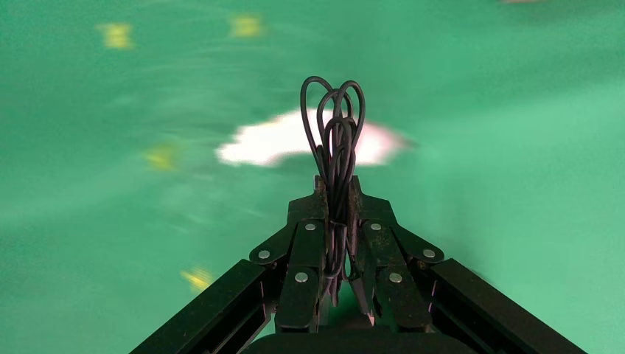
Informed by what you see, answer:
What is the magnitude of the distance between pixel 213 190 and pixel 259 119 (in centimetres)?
5.1

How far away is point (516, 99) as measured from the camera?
216 millimetres

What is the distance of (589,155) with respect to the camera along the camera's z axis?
225 millimetres

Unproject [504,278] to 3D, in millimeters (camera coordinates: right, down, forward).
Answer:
(133, 69, 223)

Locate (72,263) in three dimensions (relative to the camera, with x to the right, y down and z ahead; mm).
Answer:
(-142, 49, 186)

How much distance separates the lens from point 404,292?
82mm

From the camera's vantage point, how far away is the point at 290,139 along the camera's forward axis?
19.8cm

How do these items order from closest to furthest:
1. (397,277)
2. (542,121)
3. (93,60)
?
(397,277), (93,60), (542,121)

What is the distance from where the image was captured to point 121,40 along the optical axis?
181mm

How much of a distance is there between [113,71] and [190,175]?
72 mm

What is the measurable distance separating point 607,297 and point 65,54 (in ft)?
1.280

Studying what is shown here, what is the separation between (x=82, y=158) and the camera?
0.598 ft

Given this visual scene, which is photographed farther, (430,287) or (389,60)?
(389,60)

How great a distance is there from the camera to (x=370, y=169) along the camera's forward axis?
0.206 m

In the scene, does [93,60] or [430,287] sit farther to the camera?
[93,60]

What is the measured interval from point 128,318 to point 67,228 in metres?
0.064

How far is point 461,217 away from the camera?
0.712 ft

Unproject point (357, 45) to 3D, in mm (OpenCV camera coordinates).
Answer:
(26, -84, 198)

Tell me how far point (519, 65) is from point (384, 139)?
0.108 metres

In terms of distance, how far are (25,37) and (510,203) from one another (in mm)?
312

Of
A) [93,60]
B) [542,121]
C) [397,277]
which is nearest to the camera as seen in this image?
[397,277]

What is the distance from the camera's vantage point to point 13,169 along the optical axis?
0.178 meters

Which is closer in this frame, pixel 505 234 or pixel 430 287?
pixel 430 287
